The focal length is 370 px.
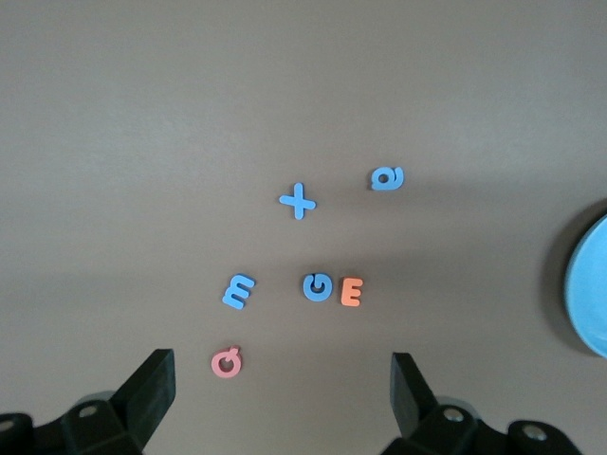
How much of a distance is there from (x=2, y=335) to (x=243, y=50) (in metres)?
0.404

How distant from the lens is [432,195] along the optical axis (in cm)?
40.5

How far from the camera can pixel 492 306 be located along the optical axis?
0.430 m

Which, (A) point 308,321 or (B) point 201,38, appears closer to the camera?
(B) point 201,38

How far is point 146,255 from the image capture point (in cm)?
39.9

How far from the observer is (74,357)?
0.412 meters

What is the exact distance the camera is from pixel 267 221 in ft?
1.313

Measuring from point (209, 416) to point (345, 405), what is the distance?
0.163m

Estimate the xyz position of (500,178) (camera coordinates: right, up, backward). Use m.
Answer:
(0.215, 0.059, -0.406)

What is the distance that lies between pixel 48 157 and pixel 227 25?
22.8 cm

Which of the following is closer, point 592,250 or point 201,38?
point 201,38

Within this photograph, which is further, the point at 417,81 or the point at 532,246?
the point at 532,246

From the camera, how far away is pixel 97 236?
392 mm

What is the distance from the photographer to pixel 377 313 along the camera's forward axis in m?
0.423

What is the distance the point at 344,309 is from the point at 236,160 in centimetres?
20.4

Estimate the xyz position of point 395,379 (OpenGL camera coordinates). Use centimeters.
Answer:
(3.5, -5.9, -14.5)

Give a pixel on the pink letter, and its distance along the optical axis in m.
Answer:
(227,363), 0.422 m

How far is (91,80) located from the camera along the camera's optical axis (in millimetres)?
367
